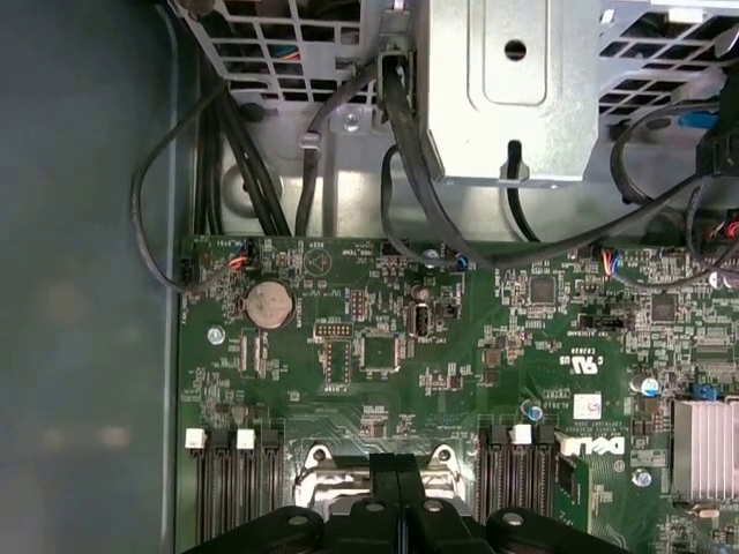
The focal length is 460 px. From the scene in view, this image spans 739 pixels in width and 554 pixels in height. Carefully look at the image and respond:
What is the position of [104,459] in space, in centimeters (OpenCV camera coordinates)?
(-8.4, 5.7, 14.5)

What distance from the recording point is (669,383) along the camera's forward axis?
0.691ft

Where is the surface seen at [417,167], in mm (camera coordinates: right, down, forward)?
(15, -34, 135)

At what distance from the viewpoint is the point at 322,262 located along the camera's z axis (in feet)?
0.669

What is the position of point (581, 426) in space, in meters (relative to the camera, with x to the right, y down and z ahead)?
(0.098, 0.067, 0.209)

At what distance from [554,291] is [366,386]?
0.315ft

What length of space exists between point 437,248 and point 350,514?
5.02 inches

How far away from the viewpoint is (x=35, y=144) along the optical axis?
0.356ft

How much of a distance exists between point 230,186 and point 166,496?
14.1 centimetres

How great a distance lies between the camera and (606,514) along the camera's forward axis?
0.686ft

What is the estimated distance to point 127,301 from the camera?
0.159 metres

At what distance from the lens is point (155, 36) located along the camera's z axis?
175 mm

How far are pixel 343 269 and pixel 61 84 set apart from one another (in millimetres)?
120

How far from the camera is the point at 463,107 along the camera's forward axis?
0.408 feet

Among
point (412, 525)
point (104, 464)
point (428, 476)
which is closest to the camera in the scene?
point (412, 525)

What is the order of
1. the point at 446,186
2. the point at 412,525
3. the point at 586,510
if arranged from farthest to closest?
the point at 446,186
the point at 586,510
the point at 412,525

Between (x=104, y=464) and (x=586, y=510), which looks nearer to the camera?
(x=104, y=464)

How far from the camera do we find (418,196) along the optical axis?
141mm

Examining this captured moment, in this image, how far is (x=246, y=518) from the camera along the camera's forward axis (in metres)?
0.198

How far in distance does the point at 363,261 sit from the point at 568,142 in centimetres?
10.2

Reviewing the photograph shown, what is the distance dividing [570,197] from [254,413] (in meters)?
0.181

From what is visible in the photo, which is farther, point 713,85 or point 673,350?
point 673,350

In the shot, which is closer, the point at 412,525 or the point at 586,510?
the point at 412,525
